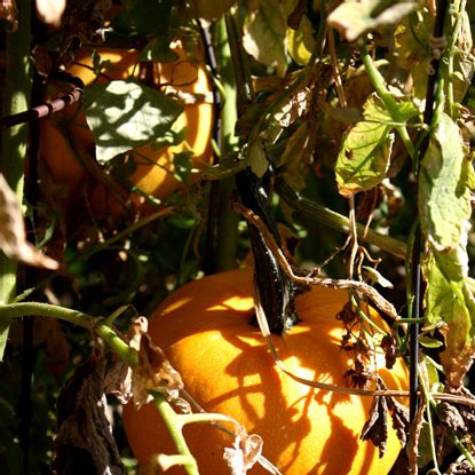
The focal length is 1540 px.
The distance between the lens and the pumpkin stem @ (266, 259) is 126 cm.
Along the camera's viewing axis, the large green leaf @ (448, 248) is 104 cm out.
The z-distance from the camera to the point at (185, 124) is 144 cm.
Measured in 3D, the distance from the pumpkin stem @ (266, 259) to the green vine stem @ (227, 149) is 22 cm.
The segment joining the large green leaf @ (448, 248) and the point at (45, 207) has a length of 47 cm.
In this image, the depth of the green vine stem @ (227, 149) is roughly 144 cm.
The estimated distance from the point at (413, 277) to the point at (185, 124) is 38 cm.
